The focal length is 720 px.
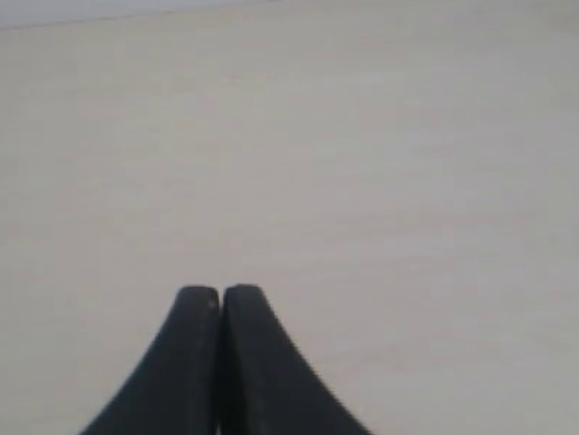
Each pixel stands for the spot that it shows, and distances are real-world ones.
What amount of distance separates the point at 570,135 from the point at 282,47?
0.743ft

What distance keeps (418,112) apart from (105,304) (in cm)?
25.5

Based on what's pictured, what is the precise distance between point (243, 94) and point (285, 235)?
0.518 ft

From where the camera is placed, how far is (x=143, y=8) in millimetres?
637

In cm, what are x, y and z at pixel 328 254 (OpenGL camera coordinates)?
(2.0, -2.0, -39.3)

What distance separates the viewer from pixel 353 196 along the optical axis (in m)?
0.431

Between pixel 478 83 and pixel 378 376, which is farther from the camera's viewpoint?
pixel 478 83

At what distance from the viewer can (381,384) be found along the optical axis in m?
0.332

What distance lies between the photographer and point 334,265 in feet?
1.272

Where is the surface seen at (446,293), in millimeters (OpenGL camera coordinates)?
(76, -36, -373)

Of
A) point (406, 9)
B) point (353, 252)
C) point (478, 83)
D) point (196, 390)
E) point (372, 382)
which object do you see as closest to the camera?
point (196, 390)

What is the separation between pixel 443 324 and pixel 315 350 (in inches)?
2.45

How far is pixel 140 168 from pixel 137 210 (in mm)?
42

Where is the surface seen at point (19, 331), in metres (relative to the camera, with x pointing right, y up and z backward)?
(-0.131, -0.056, -0.352)

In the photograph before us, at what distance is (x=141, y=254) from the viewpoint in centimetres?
39.3

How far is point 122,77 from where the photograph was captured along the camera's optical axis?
21.58 inches

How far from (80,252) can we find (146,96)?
16.9cm

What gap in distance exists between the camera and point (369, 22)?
2.015 feet

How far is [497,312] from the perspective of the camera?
363 mm

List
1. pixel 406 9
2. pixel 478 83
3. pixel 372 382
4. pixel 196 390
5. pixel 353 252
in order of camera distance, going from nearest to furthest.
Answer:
pixel 196 390 < pixel 372 382 < pixel 353 252 < pixel 478 83 < pixel 406 9

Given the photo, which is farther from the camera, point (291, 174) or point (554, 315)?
point (291, 174)

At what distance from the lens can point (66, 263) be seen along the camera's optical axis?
388mm

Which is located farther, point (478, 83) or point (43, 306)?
point (478, 83)
